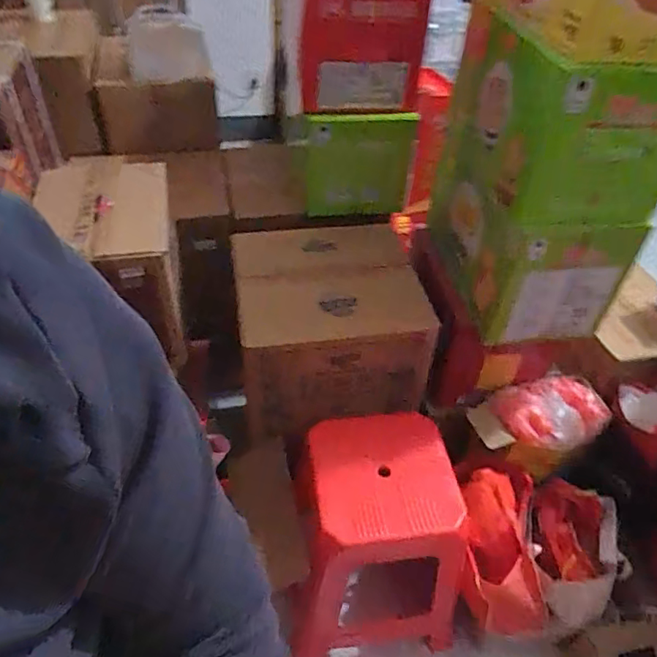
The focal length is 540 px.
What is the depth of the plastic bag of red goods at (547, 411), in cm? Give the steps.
Endpoints: (480, 438), (602, 399)
Real span: about 29.1 cm
Span in pixels = sqrt((602 - 480)^2 + (438 - 399)^2) = 128 px
Depth = focal length * real span / span in pixels = 540 * 29.1 / 128 = 122.8 cm
